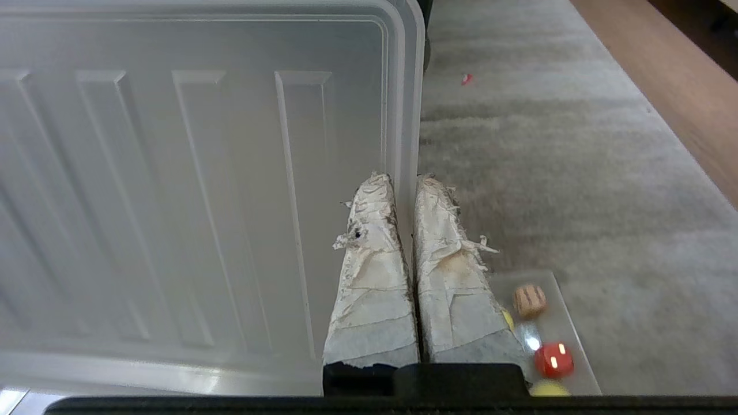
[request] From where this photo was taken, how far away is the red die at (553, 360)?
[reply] It's roughly 24.7 inches from the lens.
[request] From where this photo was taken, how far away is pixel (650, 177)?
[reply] It's roughly 36.8 inches from the lens.
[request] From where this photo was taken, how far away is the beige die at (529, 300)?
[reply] It's roughly 27.2 inches from the lens.
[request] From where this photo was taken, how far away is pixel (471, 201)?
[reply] It's roughly 35.6 inches from the lens.
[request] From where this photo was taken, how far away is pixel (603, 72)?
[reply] It's roughly 47.8 inches from the lens.
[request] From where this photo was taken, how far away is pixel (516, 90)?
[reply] It's roughly 46.1 inches from the lens.
